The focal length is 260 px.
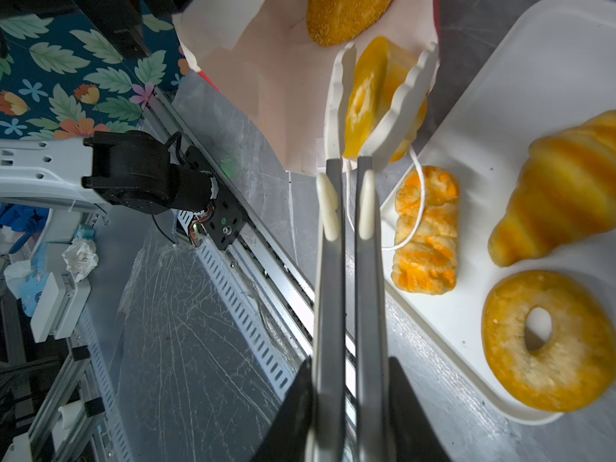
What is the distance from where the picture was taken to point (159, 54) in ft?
1.986

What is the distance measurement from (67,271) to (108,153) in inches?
19.51

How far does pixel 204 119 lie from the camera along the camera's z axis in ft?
1.694

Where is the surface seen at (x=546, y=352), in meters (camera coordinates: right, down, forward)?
(0.182, 0.087, 0.173)

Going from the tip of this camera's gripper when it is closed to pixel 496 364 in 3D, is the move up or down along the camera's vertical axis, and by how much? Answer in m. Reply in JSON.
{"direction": "down", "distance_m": 0.052}

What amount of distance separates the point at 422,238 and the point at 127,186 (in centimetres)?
34.0

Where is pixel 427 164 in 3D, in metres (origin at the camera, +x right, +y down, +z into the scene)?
(0.129, -0.067, 0.260)

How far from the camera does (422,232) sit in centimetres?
21.7

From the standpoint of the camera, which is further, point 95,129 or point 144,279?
point 95,129

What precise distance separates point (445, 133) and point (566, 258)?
0.500ft

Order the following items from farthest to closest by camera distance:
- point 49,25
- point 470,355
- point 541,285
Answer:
point 49,25 → point 470,355 → point 541,285

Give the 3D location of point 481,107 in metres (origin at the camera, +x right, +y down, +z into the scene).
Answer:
(0.174, -0.116, 0.232)

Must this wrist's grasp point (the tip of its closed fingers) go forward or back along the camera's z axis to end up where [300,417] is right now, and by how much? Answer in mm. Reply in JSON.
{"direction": "back", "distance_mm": 30}

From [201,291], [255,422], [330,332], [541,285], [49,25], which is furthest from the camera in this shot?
[49,25]

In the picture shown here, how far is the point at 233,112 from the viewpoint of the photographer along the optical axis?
0.469 meters

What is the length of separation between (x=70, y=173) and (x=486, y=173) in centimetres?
44.4

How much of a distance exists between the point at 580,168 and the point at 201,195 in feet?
1.483

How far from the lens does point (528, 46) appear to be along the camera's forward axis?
212mm

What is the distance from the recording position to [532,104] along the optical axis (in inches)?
8.16

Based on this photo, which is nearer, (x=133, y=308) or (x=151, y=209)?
(x=151, y=209)

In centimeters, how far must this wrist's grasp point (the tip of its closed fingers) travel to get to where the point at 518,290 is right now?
17.4

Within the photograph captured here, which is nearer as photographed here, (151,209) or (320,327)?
(320,327)

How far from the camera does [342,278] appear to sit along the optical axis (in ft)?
0.277

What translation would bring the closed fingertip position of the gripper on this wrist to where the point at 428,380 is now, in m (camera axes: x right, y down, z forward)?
(0.108, 0.093, 0.153)

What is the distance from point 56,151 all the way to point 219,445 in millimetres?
403

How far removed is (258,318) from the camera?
1.256ft

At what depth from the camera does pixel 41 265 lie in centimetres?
71.3
